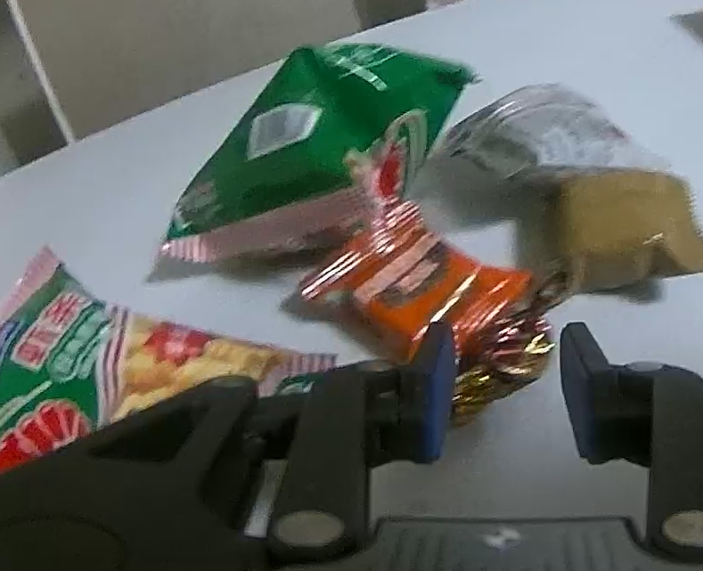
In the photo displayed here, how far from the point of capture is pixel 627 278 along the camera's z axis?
0.689ft

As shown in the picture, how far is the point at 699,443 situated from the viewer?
73 millimetres

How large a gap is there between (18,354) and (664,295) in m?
0.220

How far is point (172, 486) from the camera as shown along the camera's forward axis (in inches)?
2.91

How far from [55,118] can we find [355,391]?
1.647ft

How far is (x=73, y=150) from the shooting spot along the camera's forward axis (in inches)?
17.17

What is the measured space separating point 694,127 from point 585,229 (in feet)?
0.374

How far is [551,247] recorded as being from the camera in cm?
24.7

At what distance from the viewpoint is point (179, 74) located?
0.517 m

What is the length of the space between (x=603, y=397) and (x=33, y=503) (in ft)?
0.280

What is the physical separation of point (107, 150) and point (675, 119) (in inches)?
13.73

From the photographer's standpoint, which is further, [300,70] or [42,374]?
[300,70]

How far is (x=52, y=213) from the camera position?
1.233ft

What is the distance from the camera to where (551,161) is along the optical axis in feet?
0.757

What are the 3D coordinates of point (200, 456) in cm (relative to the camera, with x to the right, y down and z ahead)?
(-2.0, 2.2, 8.0)

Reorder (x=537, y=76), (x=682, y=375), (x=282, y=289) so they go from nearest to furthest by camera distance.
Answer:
(x=682, y=375) < (x=282, y=289) < (x=537, y=76)

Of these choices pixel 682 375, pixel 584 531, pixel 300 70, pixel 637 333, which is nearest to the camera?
pixel 584 531

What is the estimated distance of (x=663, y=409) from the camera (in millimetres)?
83

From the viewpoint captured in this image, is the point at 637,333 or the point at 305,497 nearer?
the point at 305,497

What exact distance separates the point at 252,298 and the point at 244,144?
0.064m

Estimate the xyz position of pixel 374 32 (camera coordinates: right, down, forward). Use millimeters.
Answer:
(12, -179, 448)

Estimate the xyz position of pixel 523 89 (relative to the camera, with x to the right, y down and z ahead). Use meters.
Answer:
(0.073, -0.085, 0.269)

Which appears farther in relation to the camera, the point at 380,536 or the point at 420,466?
the point at 420,466
